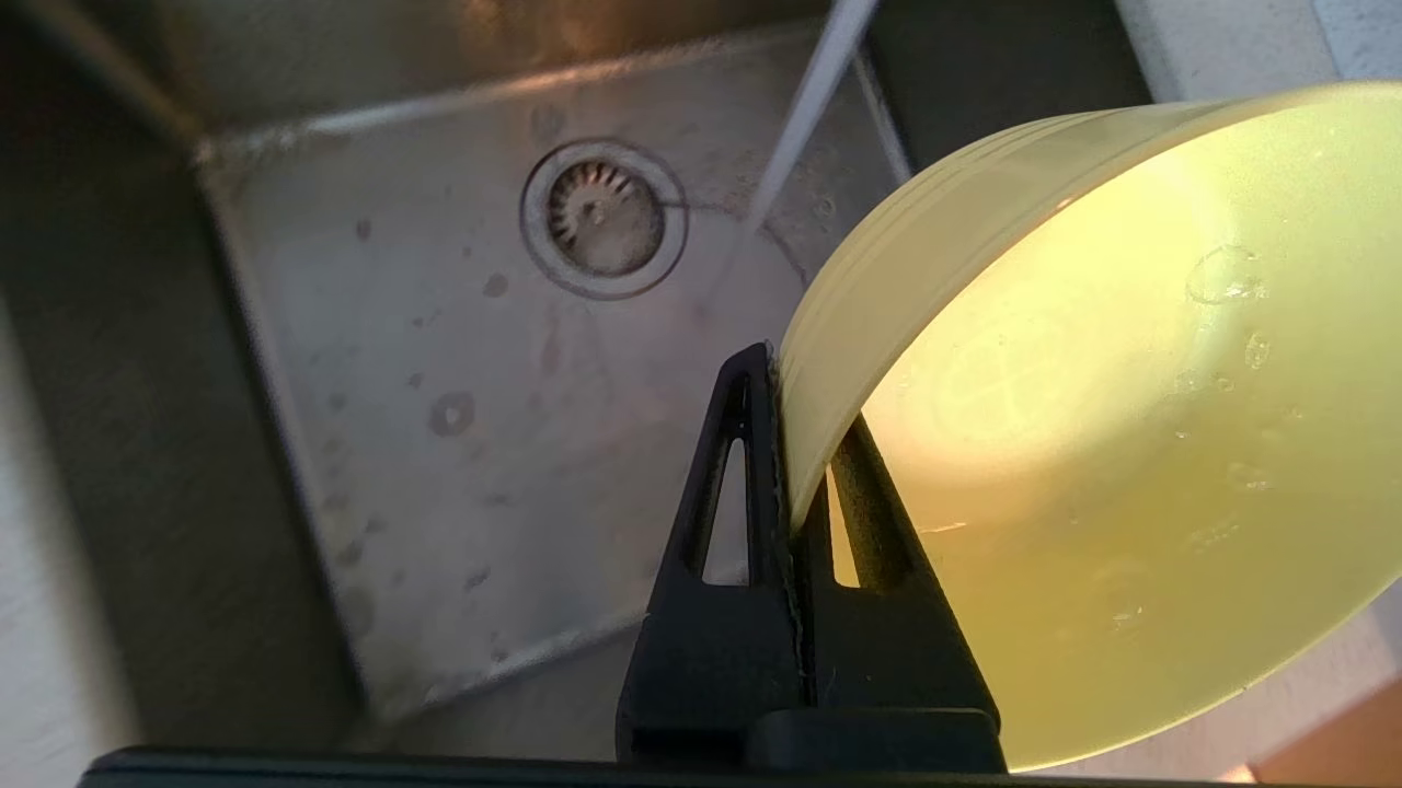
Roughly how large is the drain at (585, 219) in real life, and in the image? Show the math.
True size ≈ 11.9 cm
Edges: (521, 219), (686, 219)
Apparent size = 686 - 521 = 165 px
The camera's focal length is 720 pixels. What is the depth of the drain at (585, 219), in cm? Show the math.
Distance from the camera = focal length × true size / apparent size = 720 × 11.9 / 165 = 51.9 cm
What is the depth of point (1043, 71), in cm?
42.3
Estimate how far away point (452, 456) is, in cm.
47.8
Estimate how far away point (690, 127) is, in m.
0.549
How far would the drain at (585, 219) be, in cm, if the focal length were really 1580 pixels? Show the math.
Distance from the camera = focal length × true size / apparent size = 1580 × 11.9 / 165 = 114.0 cm
